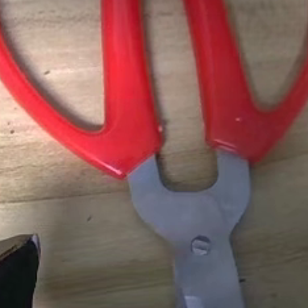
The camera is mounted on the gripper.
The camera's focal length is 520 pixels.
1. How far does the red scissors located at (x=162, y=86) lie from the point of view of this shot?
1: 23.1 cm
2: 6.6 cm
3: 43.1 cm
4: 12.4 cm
4
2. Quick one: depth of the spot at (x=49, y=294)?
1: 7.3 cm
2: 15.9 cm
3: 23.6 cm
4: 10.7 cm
4
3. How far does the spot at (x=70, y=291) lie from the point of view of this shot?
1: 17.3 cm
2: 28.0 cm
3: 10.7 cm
3
